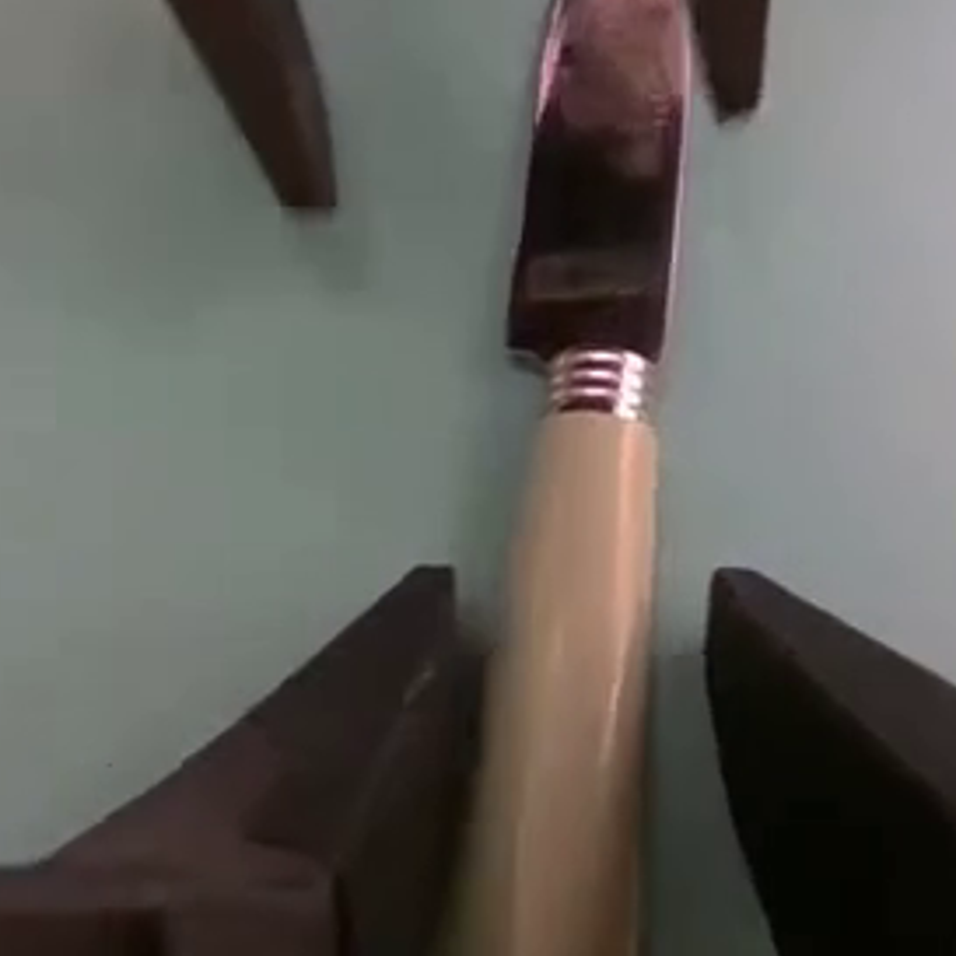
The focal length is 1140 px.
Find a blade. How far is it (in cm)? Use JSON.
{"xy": [593, 267], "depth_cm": 11.1}
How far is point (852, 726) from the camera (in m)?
0.07
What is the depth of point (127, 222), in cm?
11.5
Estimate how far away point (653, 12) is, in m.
0.12
